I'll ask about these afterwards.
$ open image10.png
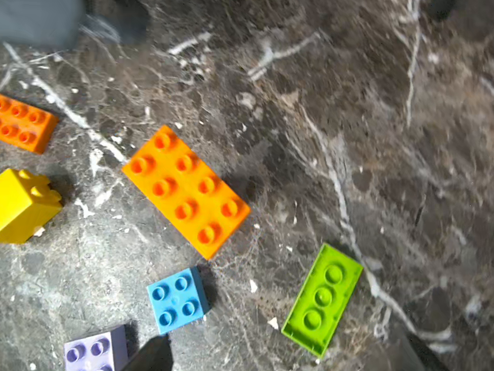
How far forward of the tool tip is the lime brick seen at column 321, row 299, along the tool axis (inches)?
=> 4.0
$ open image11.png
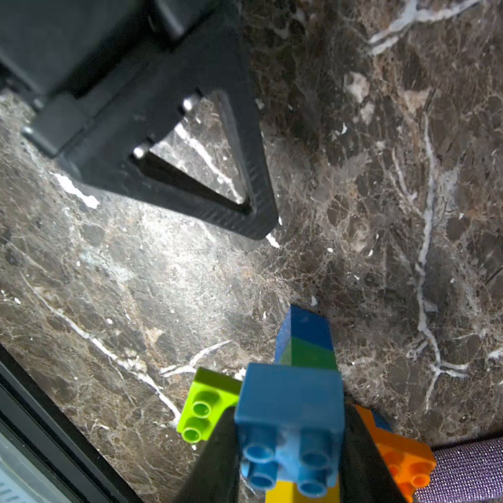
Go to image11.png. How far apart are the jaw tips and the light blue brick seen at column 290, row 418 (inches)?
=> 0.7
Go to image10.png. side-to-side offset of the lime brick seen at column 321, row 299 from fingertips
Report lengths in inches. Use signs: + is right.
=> 1.2
